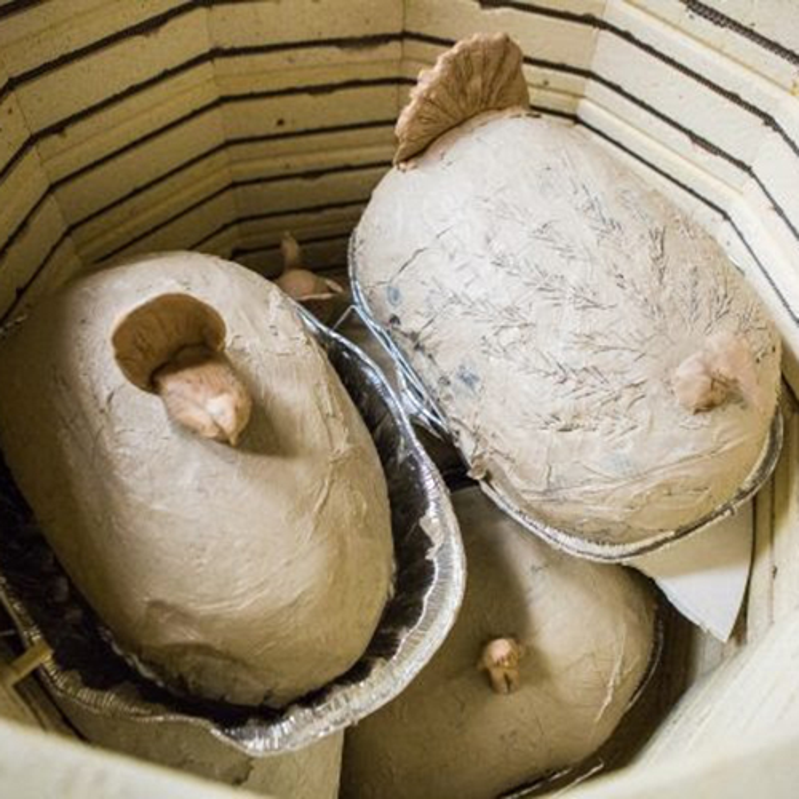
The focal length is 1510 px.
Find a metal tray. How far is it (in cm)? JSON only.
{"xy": [544, 531], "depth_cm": 130.0}
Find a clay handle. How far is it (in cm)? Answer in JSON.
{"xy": [184, 365], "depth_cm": 111.8}
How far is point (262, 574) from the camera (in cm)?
113.7
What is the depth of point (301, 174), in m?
1.560
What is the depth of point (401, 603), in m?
1.268
